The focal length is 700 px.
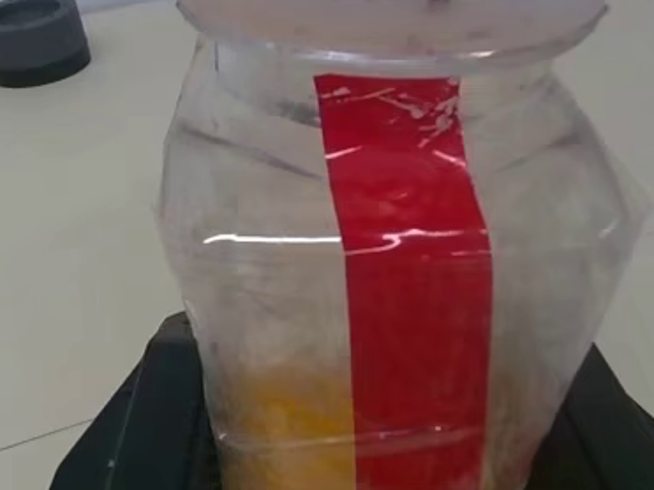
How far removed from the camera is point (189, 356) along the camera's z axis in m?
0.072

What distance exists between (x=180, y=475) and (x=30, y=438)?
0.156 m

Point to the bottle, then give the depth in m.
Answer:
(393,293), 0.057 m

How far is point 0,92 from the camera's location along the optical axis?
382mm

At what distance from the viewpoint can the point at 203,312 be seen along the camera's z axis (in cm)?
6.2

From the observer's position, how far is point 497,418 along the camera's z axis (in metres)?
0.063

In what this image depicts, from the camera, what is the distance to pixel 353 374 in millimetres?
59

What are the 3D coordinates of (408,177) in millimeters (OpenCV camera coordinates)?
(7, -6, 62)

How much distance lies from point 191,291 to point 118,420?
15 millimetres

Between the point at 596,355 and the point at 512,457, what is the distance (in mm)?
16

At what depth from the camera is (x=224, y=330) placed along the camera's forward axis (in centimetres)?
6.2

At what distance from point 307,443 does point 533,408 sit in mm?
21

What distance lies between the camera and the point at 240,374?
6.3cm

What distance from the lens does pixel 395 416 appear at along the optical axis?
0.060 metres

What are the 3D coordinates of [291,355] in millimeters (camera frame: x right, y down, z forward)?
(-3, 10, 60)
